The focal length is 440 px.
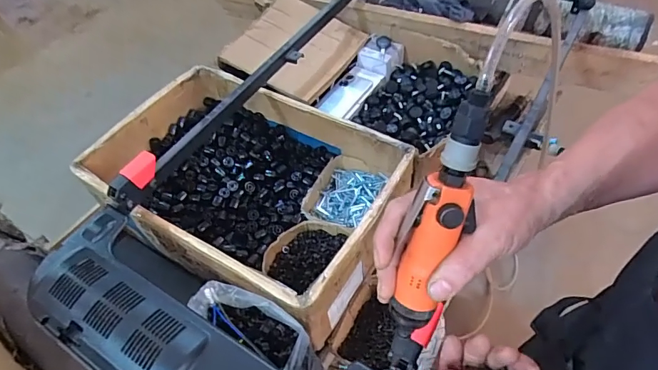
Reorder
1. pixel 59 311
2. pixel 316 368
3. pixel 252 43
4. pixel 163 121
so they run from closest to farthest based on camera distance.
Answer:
1. pixel 59 311
2. pixel 316 368
3. pixel 163 121
4. pixel 252 43

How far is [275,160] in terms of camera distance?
0.918 metres

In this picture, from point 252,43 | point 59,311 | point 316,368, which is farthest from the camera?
point 252,43

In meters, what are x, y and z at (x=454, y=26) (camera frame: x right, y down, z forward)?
(0.278, -0.349, 0.979)

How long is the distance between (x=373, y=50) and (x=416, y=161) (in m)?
0.386

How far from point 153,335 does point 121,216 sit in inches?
8.17

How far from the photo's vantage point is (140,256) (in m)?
0.869

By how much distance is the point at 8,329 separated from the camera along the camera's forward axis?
2.014 ft

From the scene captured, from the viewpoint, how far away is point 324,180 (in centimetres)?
88.4

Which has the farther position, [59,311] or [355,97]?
[355,97]

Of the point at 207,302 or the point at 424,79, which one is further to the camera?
the point at 424,79

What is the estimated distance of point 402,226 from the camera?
1.170ft

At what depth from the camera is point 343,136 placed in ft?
2.770

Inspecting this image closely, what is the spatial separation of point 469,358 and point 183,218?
0.601m

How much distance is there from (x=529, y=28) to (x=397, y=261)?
0.820 metres

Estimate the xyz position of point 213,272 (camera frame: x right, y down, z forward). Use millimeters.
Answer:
(-184, 139, 704)

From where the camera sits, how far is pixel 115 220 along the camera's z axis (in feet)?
2.127

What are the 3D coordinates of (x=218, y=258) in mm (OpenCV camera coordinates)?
(-164, 108, 654)

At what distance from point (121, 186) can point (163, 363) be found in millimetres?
287

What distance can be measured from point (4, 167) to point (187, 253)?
1815 millimetres

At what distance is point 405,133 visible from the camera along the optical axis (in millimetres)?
915

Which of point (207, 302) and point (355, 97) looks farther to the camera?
point (355, 97)

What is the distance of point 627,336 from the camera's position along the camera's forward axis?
0.313m
